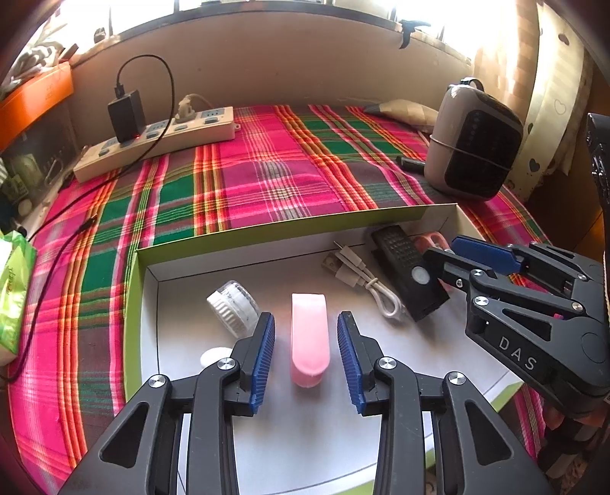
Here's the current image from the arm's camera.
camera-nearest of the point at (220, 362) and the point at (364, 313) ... The point at (220, 362).
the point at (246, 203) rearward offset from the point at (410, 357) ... 2.5 inches.
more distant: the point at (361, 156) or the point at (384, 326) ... The point at (361, 156).
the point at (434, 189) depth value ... 9.3 inches.
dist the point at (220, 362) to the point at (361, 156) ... 10.5 inches.
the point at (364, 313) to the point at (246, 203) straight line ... 5.1 inches.
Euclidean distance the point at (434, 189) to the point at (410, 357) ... 7.8 inches.
